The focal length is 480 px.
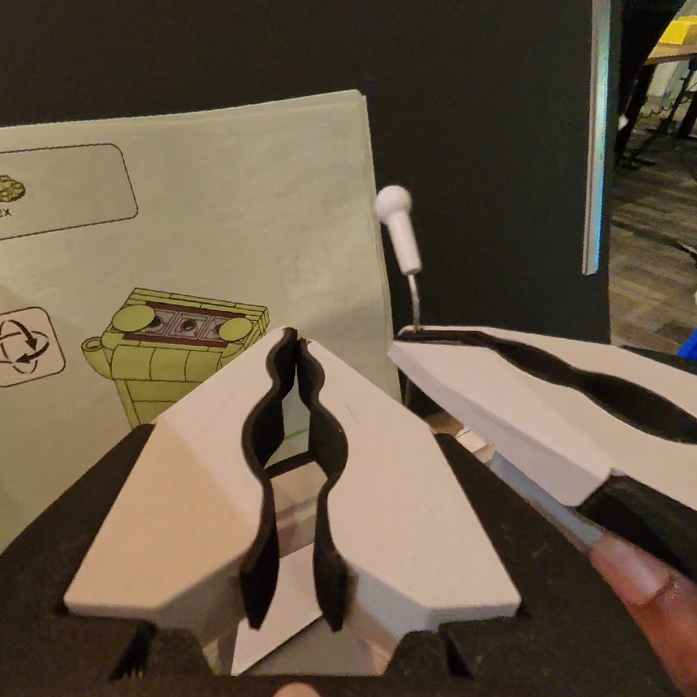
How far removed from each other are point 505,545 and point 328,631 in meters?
0.218

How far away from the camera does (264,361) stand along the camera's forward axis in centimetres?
11.4

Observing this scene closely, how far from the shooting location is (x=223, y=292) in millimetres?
136

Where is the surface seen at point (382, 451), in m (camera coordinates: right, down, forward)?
(0.006, 0.020, 0.091)

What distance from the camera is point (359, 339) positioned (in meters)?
0.164

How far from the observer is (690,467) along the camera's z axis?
11.5cm

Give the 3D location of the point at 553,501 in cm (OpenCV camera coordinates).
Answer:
(5.4, 4.2, 13.1)

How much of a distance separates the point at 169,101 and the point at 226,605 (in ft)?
0.393

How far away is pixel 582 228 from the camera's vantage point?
8.88 inches

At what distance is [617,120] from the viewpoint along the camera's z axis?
8.64 inches

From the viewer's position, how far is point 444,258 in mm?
191

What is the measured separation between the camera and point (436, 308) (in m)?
0.192

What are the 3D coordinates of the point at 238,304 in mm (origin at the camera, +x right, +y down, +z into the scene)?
(-33, -12, 139)

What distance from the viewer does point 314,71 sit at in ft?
0.487
